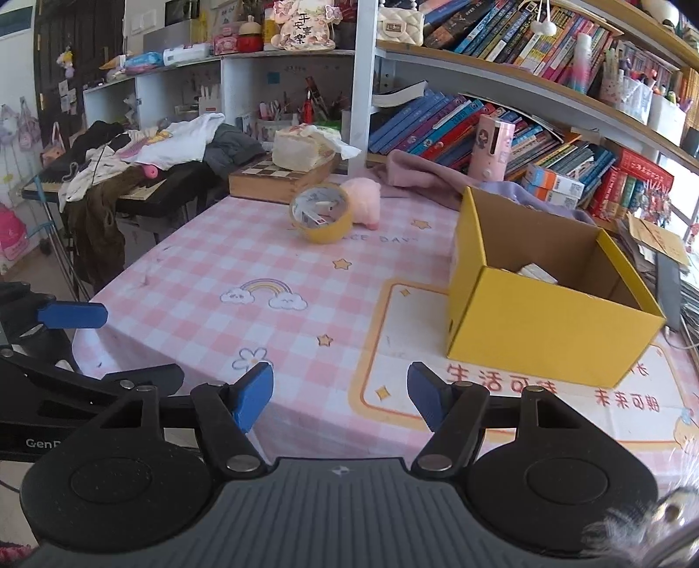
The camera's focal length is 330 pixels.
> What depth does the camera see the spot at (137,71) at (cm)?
Approximately 73.7 cm
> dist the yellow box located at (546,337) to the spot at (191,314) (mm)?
Approximately 379 mm
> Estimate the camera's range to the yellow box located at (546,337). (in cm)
Approximately 26.8 cm
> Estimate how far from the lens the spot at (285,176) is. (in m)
Approximately 0.572 m
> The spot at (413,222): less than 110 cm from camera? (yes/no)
Yes
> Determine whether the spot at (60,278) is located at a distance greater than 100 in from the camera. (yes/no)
No
